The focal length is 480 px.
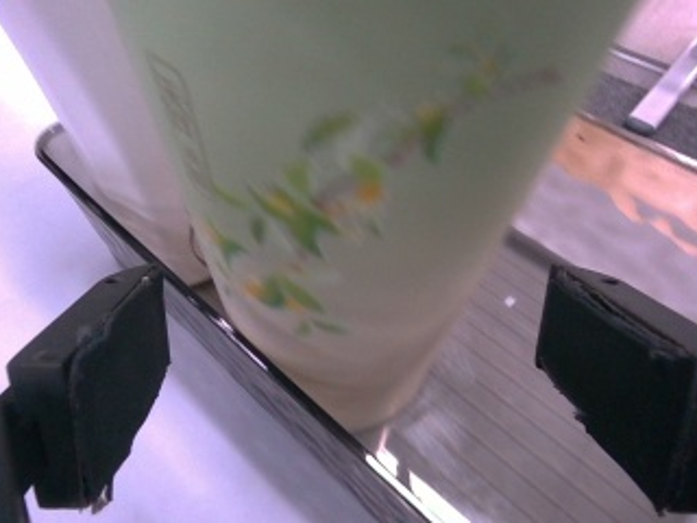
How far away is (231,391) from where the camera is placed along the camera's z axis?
19.8cm

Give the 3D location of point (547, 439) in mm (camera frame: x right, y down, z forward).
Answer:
(79, 71, 194)

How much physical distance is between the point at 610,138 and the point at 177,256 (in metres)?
0.175

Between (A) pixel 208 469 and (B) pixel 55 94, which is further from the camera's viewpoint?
(A) pixel 208 469

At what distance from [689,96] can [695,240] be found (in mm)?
1354

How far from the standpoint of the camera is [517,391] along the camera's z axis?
204 millimetres

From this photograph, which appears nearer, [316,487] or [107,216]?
[107,216]

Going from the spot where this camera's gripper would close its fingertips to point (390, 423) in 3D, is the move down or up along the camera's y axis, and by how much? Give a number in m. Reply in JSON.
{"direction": "down", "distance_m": 0.060}

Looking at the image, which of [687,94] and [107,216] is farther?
[687,94]

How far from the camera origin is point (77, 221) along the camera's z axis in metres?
0.241

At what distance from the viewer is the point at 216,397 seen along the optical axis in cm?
19.6

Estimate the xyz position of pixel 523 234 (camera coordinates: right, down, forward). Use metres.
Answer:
(0.088, -0.014, 0.246)

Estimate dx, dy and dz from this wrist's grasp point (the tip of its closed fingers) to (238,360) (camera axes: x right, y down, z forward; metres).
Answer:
(-0.036, 0.026, 0.041)

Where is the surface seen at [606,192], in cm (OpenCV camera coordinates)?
(10.4, -2.8, 20.1)

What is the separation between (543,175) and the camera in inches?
8.49

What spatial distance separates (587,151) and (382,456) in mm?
145

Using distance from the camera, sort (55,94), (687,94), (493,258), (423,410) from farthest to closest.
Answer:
(687,94), (493,258), (423,410), (55,94)

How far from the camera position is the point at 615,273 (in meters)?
0.224

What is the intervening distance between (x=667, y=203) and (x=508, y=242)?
7.0 centimetres

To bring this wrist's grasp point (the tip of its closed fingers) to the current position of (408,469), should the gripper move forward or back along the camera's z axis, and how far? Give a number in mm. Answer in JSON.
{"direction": "forward", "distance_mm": 73}

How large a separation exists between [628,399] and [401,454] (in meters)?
0.126

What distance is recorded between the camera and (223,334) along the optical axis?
0.135m

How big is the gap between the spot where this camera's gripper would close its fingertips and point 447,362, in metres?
0.112

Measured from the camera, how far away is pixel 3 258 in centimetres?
22.7

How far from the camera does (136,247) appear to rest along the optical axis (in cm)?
14.5

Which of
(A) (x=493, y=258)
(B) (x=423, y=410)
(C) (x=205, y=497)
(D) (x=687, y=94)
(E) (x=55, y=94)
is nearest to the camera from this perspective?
(E) (x=55, y=94)

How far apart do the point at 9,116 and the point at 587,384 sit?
0.341 meters
